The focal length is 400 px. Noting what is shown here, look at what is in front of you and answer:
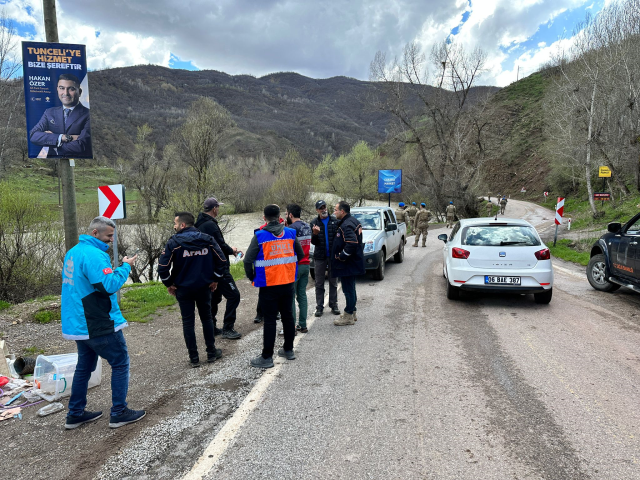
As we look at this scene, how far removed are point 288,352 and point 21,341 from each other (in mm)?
4286

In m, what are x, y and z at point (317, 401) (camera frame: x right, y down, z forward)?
(-0.02, 1.59, 3.91)

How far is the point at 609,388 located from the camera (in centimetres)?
412

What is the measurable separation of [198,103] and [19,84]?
528 inches

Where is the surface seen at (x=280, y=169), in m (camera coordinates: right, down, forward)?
(-6.09, -10.87, 61.25)

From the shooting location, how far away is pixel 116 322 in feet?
11.7

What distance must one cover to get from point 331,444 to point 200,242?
2.74 metres

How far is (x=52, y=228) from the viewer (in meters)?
13.5

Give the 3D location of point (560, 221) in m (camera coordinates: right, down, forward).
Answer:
(10.84, -0.83, 17.91)

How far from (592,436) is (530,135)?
86568 mm

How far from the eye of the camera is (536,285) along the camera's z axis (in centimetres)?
724

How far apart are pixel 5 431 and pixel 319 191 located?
180 feet

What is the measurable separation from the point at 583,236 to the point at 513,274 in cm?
1609

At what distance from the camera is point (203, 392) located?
418 cm

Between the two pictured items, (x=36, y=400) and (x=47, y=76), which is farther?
(x=47, y=76)

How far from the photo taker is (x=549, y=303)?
7.84m

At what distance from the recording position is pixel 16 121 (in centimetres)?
3484

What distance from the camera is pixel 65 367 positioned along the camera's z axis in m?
4.32

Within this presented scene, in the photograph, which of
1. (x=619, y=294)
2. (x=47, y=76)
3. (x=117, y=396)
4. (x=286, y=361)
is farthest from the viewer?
(x=619, y=294)

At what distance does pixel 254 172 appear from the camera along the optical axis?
241 feet

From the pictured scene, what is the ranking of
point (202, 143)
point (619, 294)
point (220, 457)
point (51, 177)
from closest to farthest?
point (220, 457) → point (619, 294) → point (202, 143) → point (51, 177)

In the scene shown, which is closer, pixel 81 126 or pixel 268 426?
pixel 268 426

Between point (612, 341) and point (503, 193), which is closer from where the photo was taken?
point (612, 341)
